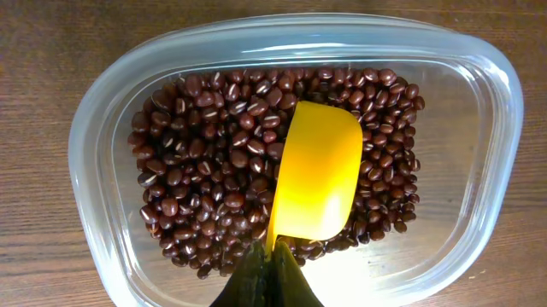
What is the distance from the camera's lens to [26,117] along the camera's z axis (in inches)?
5.53

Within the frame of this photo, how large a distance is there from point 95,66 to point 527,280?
38.9 cm

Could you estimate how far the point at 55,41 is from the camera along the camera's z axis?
133mm

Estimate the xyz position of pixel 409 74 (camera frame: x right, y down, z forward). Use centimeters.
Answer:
(8.5, -4.8, 16.8)

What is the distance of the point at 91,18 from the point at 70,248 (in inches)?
5.21

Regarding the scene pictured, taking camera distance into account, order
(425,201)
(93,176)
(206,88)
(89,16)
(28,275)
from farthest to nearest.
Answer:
(425,201) → (28,275) → (89,16) → (206,88) → (93,176)

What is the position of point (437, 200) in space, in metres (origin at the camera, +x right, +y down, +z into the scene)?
(0.125, 0.036, 0.207)

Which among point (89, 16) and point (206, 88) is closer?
point (206, 88)

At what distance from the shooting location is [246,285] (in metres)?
0.063

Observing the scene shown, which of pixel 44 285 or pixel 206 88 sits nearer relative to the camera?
pixel 206 88

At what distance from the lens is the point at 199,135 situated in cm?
11.3

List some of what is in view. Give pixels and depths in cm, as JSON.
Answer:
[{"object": "yellow scoop", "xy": [318, 171], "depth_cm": 10.1}]

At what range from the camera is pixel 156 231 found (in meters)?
0.115

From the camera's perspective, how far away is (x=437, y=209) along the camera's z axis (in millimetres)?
210

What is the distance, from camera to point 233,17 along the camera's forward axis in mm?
143

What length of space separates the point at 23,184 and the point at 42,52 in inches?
2.86

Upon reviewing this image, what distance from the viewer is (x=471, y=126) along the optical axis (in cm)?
19.3

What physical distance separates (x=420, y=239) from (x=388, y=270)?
36 millimetres
